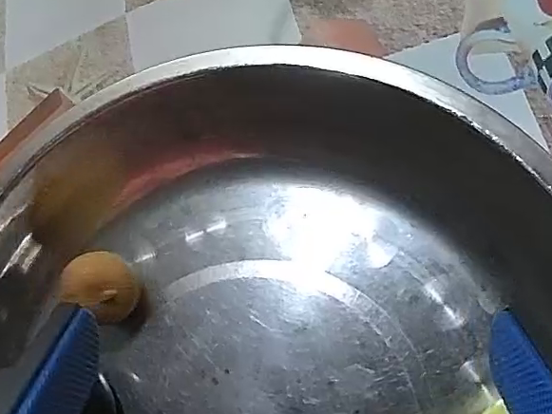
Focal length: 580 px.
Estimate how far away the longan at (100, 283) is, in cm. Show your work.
Physical size ≈ 2.8 cm
Edge pixels: (64, 266), (140, 303)
Size in the image = √((140 − 64)² + (303 − 266)²) = 85 px
Distance from the camera = focal length × physical size / size in the image = 580 × 2.8 / 85 = 19.1 cm
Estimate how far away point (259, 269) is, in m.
0.19
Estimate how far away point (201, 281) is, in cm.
19.2
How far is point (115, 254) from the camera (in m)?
0.20
